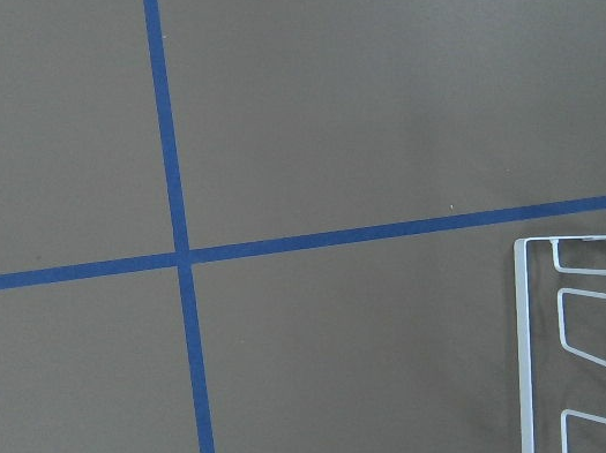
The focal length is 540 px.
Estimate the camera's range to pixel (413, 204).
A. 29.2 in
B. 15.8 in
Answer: B. 15.8 in
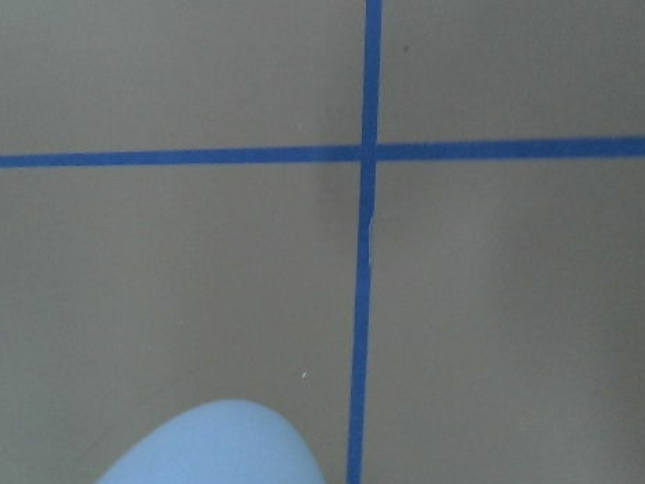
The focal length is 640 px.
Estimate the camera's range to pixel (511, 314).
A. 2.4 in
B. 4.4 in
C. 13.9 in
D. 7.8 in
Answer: C. 13.9 in
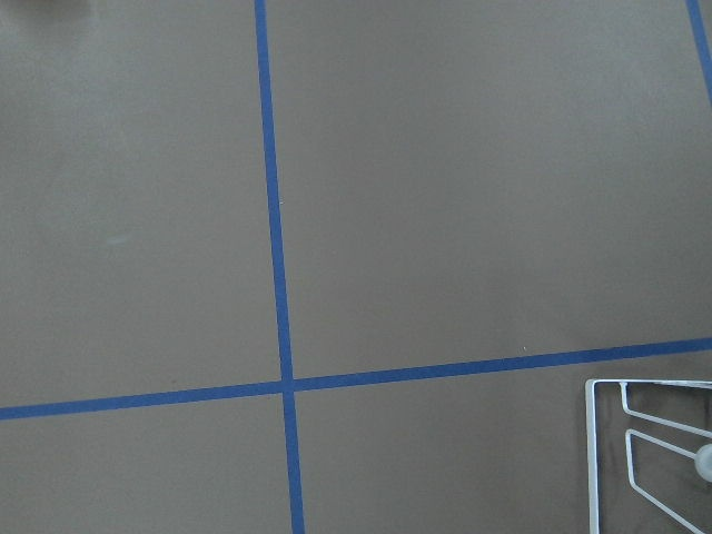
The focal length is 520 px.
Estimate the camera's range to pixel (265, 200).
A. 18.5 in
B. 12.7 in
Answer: A. 18.5 in
